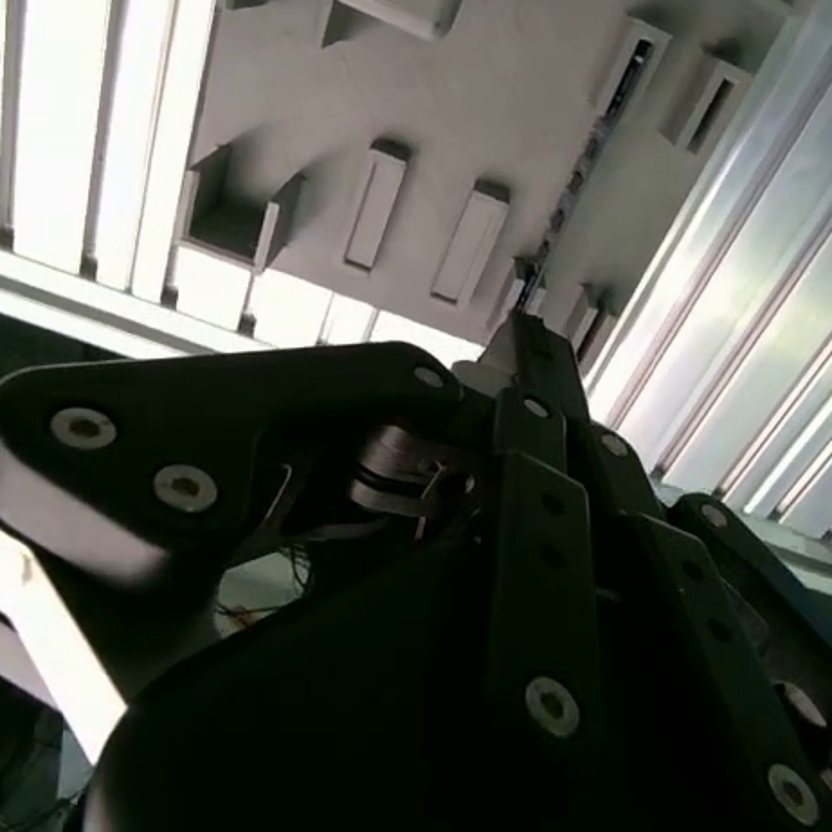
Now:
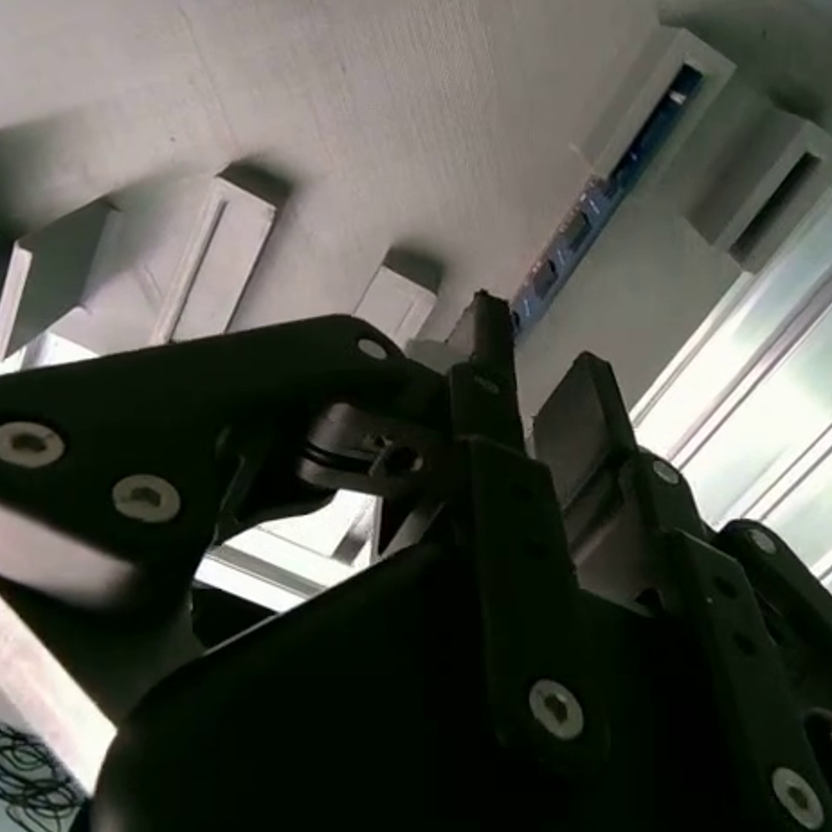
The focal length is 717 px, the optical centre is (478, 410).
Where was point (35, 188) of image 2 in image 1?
[256, 174]
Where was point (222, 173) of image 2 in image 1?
[372, 146]
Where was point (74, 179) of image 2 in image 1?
[280, 164]
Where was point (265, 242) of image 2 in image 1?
[400, 187]
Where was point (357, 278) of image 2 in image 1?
[456, 204]
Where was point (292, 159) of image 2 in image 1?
[411, 131]
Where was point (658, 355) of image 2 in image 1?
[658, 229]
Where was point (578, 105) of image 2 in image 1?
[583, 72]
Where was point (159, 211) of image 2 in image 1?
[332, 177]
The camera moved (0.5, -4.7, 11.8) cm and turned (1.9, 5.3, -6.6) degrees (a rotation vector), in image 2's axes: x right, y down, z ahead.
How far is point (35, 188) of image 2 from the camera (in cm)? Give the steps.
Match in image 1: (256, 174)
Lens distortion: small
Corrected for the turn = (256, 174) rotated by (-1.9, -5.3, 6.6) degrees = (212, 165)
Shift in x = 212 - 35 = 177 px
Pixels from centre = 212 - 478 = -266 px
Depth = (focal length · move right - pixels from centre · move ahead) / shift = (717 · 0.5 - (-266) · 11.8) / 177 = (358.5 - (-3138.8)) / 177 = 3497.3 / 177 = 19.8 cm
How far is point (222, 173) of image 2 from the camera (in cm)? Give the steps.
Match in image 1: (372, 146)
Lens distortion: small
Corrected for the turn = (372, 146) rotated by (-1.9, -5.3, 6.6) degrees = (335, 154)
Shift in x = 335 - 222 = 113 px
Pixels from centre = 335 - 478 = -143 px
Depth = (focal length · move right - pixels from centre · move ahead) / shift = (717 · 0.5 - (-143) · 11.8) / 113 = (358.5 - (-1687.4)) / 113 = 2045.9 / 113 = 18.1 cm
